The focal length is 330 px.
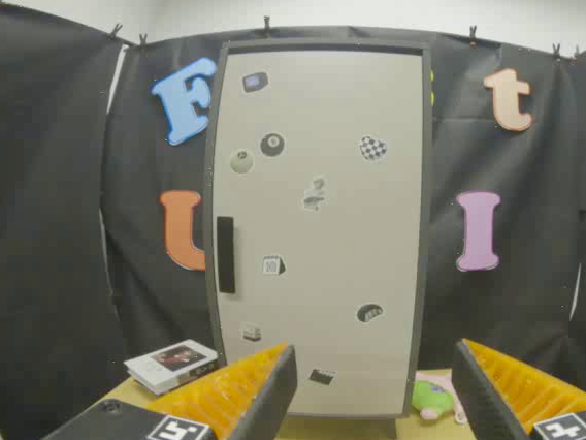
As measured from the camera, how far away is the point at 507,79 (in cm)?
95.0

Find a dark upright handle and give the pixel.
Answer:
(226,253)

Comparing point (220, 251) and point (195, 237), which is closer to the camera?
point (220, 251)

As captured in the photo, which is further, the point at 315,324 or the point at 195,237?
the point at 195,237

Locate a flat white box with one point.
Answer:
(170, 365)

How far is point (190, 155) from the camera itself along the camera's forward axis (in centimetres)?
118.4

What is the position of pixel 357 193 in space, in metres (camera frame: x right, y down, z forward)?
(0.106, -0.050, 0.544)

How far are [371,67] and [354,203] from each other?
287 millimetres

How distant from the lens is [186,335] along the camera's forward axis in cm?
121.8

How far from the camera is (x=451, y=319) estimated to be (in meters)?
1.076

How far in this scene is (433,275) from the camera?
3.539ft

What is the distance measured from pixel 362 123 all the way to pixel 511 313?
1035 mm

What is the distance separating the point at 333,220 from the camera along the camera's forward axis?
21.73 inches

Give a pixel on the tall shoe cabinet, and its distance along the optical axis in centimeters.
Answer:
(322, 225), 55.5 centimeters

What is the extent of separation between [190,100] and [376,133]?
2.989 ft

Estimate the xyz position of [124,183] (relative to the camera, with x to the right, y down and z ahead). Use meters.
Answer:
(-0.692, -0.162, 1.210)

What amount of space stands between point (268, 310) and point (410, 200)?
33.0cm

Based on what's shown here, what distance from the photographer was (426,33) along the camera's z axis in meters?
0.999

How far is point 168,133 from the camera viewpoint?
3.904ft
